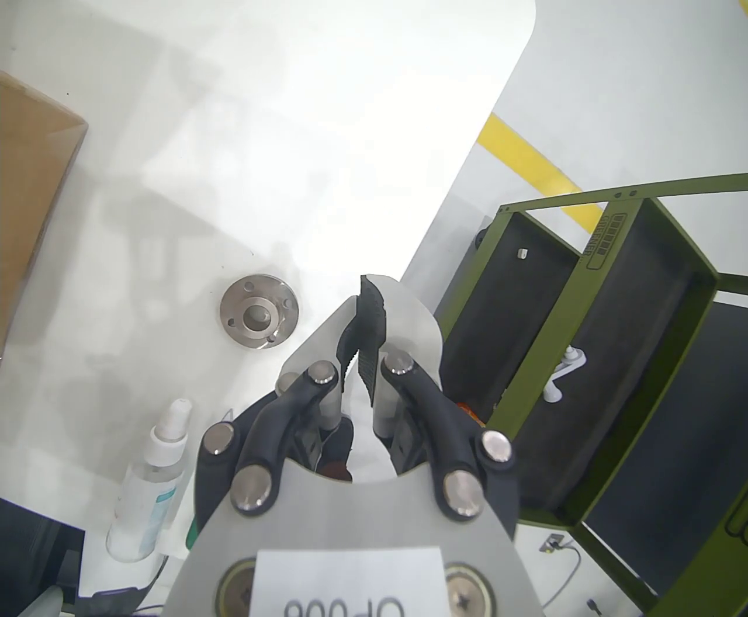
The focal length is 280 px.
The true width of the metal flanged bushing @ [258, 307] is 2.2 inches.
